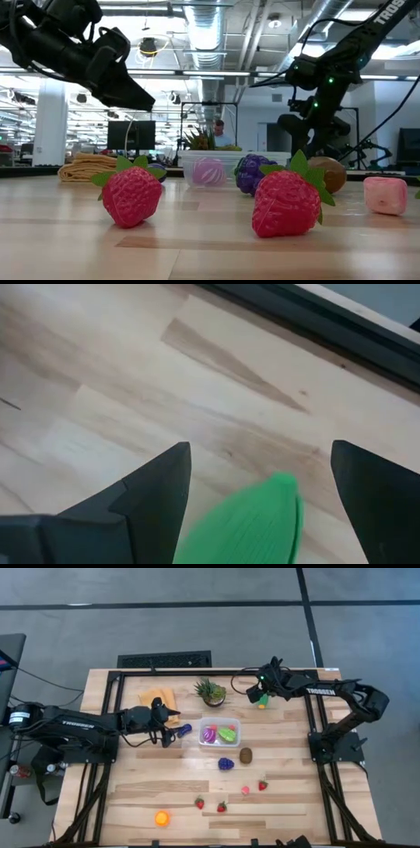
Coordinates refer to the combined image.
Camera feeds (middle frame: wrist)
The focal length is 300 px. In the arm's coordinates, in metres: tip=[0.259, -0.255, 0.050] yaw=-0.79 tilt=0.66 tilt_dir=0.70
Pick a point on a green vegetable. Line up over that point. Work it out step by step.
Green vegetable: at (247, 520)
Going straight down, the gripper lands at: (244, 467)
Gap right in the picture ≈ -0.003 m
Gap up in the picture ≈ -0.027 m
Picture right, in the arm's axes = (cos(yaw), sin(yaw)) = (cos(-0.79), sin(-0.79)) = (0.704, -0.710)
Picture up, in the arm's axes = (-sin(yaw), cos(yaw)) = (0.710, 0.704)
Move = gap right · picture right + gap up · picture up = -0.003 · (0.704, -0.710) + (-0.027) · (0.710, 0.704) = (-0.021, -0.017) m
Goal = tip + move = (0.259, -0.255) + (-0.021, -0.017) = (0.238, -0.272) m
Distance to move = √((-0.021)² + (-0.017)²) = 0.027 m
Already lined up (within 0.02 m)? 0.027 ≥ 0.02, so no
